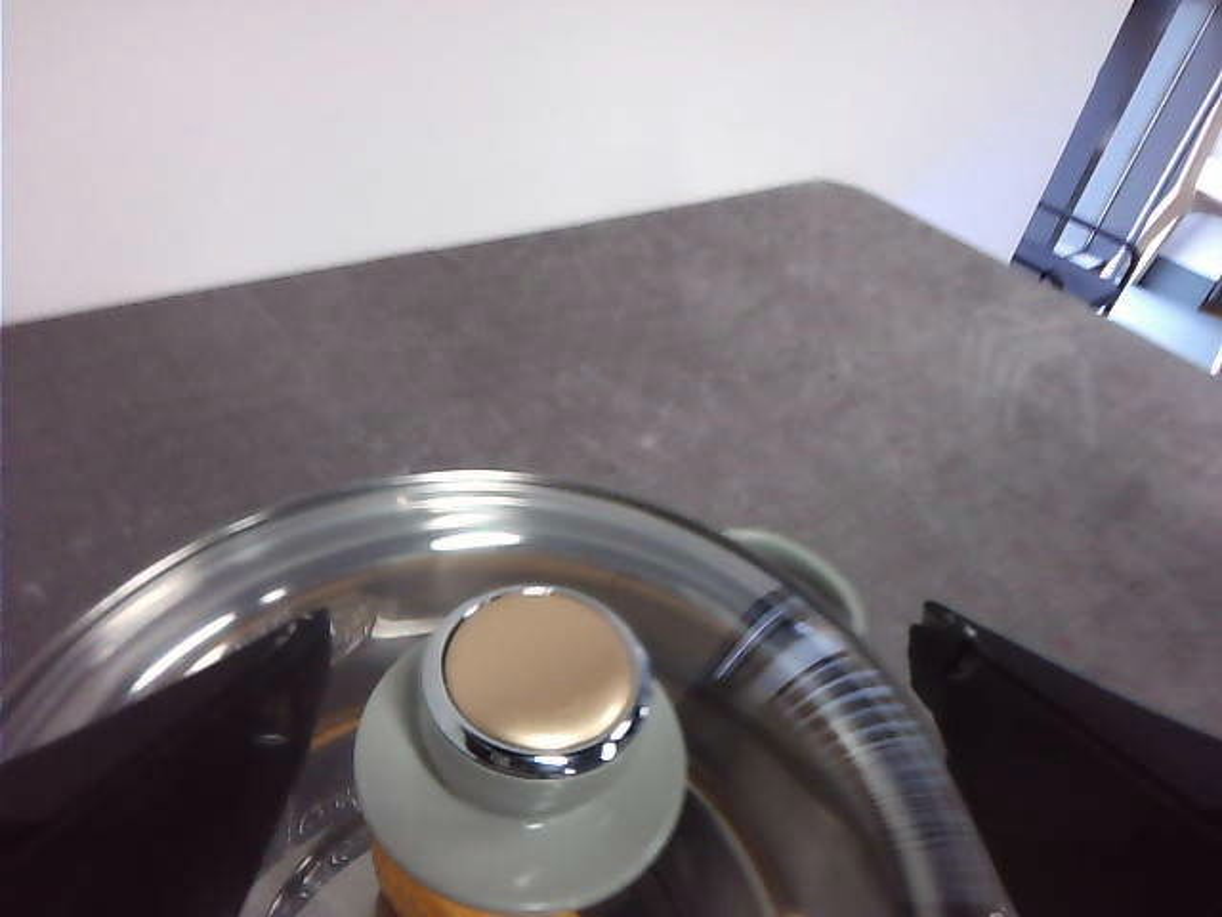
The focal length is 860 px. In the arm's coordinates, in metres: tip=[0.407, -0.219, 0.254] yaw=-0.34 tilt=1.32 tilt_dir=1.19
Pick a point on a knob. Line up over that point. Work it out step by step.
Knob: at (522, 749)
Going straight down, the gripper lands at: (573, 870)
Offset right in the picture ≈ -0.013 m
Offset up in the picture ≈ 0.010 m
Picture right, in the arm's axes = (cos(yaw), sin(yaw)) = (cos(-0.34), sin(-0.34)) = (0.943, -0.333)
Picture up, in the arm's axes = (-sin(yaw), cos(yaw)) = (0.333, 0.943)
Move = offset right × picture right + offset up × picture up = -0.013 × (0.943, -0.333) + 0.010 × (0.333, 0.943) = (-0.009, 0.014) m
Goal = tip + move = (0.407, -0.219) + (-0.009, 0.014) = (0.398, -0.205) m
Distance to move = √((-0.009)² + 0.014²) = 0.017 m
Lined up before moving (within 0.02 m)? 0.017 < 0.02, so yes
